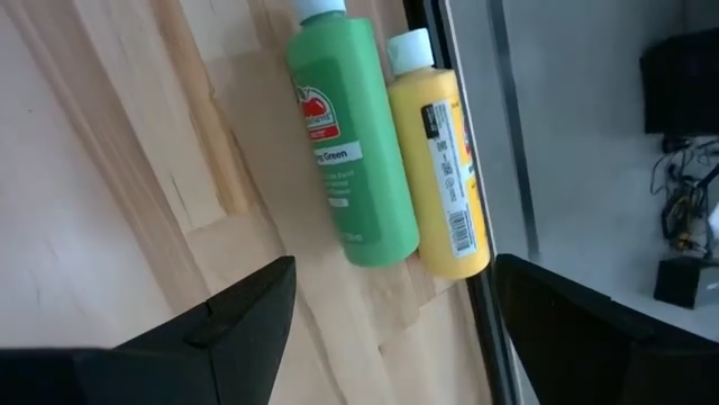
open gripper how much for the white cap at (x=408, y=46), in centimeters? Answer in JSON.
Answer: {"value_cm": 2.6}
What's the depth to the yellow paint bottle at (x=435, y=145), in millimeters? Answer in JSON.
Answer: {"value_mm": 225}
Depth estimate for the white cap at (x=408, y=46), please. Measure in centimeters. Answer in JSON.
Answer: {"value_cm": 21.6}
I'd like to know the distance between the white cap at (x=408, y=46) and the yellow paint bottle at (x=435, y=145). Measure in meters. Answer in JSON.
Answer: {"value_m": 0.061}
